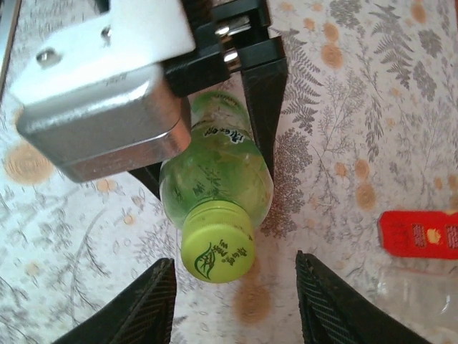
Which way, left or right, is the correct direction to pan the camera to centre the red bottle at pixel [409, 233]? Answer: right
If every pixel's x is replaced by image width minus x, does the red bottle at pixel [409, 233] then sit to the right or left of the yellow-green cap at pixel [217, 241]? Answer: left
